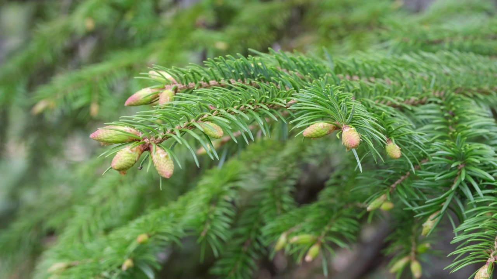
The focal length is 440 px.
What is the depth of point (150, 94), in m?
0.222
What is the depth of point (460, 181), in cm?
21.7
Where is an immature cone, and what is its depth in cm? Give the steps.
Pixel: (115, 134)
Edges: (90, 135), (139, 134)
Size in pixels = √((139 - 90)² + (135 - 134)²) = 49 px
Actual size ≈ 2.1 cm
Depth = focal length × actual size / size in pixels = 440 × 2.1 / 49 = 18.9 cm
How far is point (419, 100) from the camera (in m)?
0.262
